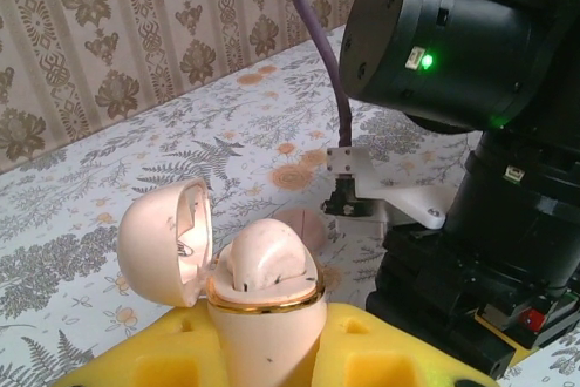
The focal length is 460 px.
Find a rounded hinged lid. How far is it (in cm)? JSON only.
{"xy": [165, 250], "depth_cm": 7.6}
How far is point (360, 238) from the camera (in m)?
0.397
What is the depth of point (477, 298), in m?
0.187
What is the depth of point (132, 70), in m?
0.659
